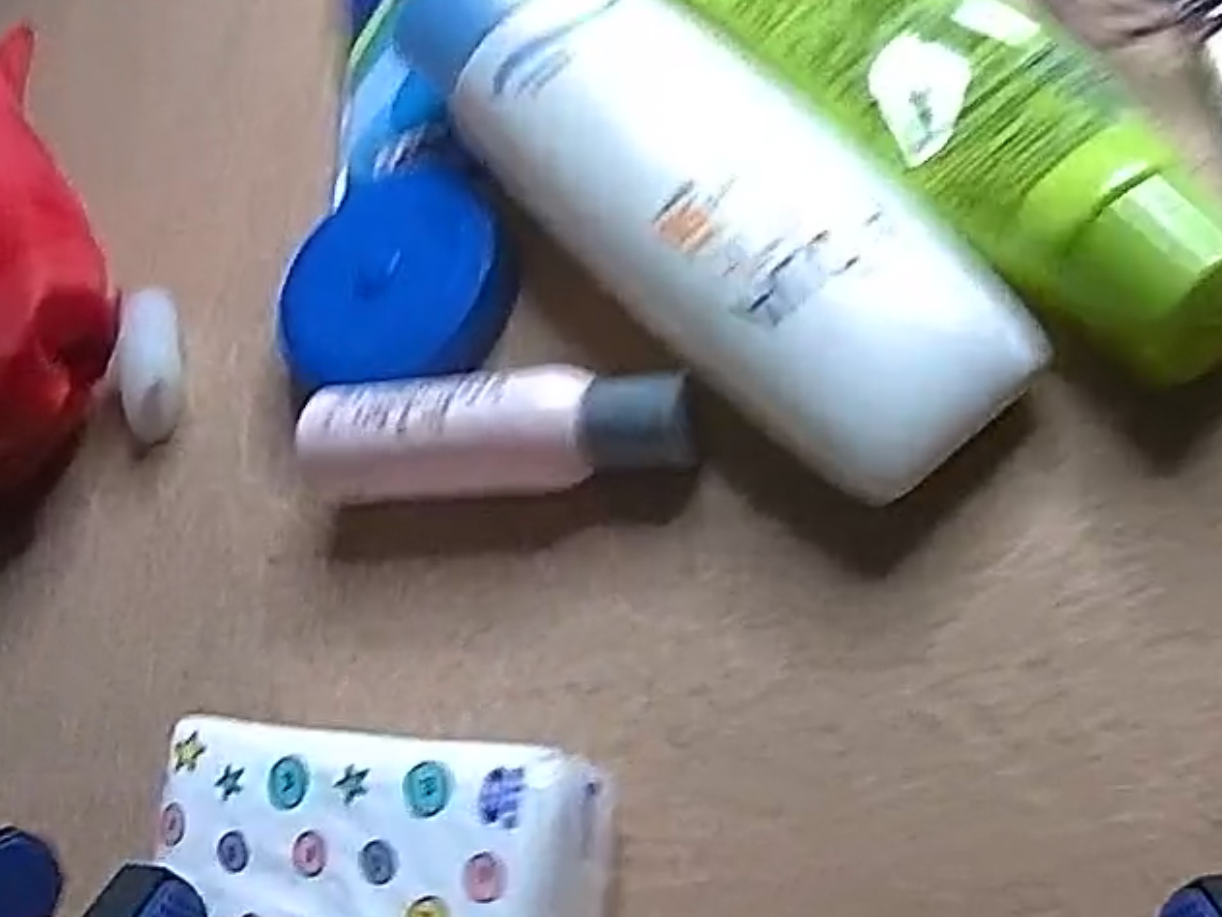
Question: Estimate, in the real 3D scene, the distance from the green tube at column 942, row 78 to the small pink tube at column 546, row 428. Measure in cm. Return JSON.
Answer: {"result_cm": 9.2}

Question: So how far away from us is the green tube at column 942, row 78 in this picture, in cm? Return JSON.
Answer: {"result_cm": 19.4}

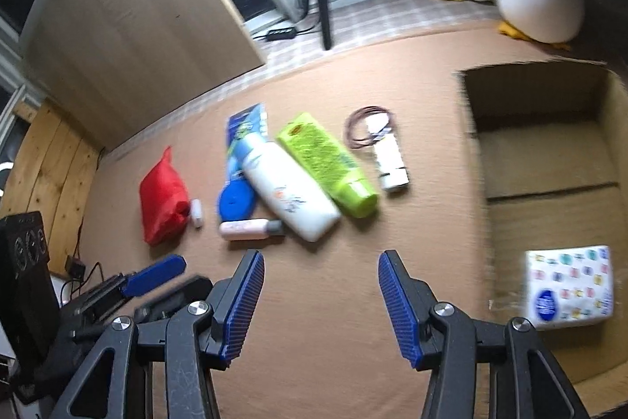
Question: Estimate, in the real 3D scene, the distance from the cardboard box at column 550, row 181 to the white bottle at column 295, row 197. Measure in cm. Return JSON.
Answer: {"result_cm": 23.0}

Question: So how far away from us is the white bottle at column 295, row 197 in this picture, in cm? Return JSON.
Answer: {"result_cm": 24.5}

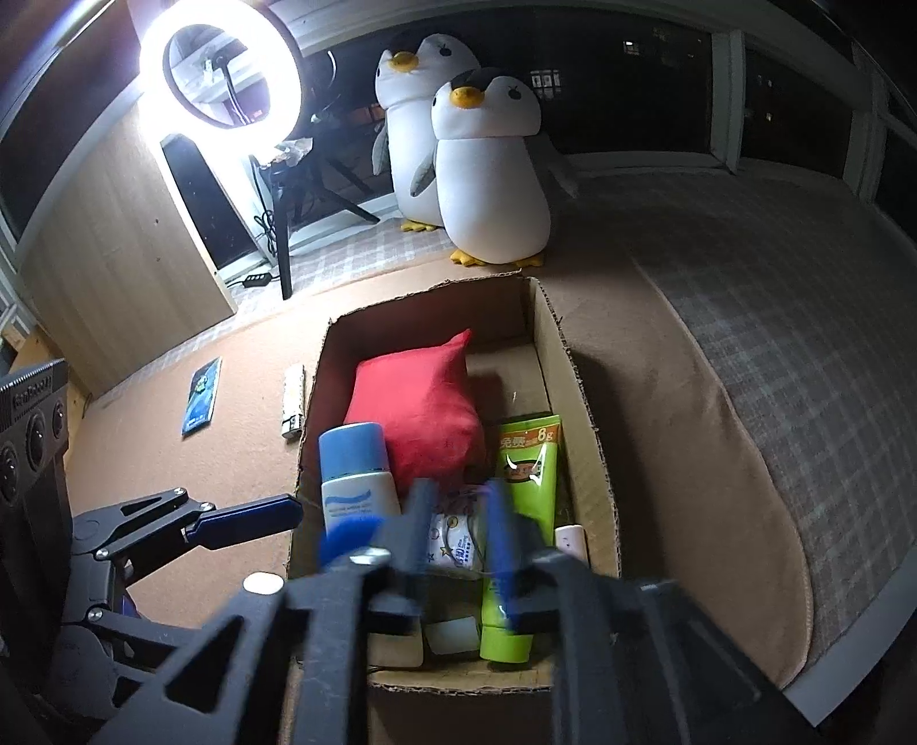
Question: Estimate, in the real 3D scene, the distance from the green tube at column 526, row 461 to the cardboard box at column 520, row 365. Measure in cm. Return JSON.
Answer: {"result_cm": 9.1}

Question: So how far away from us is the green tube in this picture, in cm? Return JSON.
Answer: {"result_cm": 21.8}

